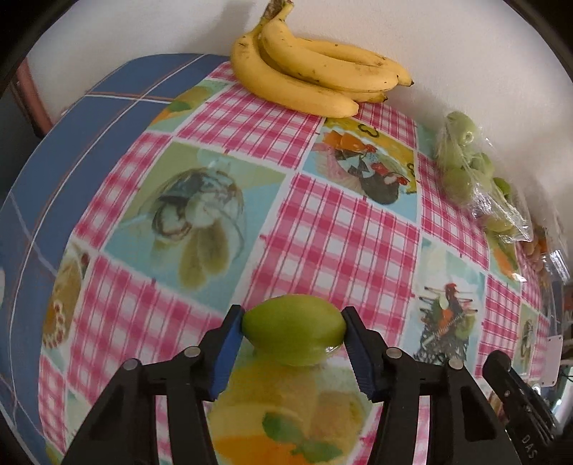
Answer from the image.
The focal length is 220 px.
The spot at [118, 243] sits 13.1 cm from the camera.
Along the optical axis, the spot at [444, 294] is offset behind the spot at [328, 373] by 3.3 cm.
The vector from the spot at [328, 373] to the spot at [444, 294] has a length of 12.7 cm.
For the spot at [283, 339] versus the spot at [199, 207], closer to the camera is the spot at [283, 339].
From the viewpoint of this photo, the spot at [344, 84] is 16.8 cm away.
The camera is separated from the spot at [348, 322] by 10.4 cm.
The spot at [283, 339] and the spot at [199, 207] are 11.1 cm apart.
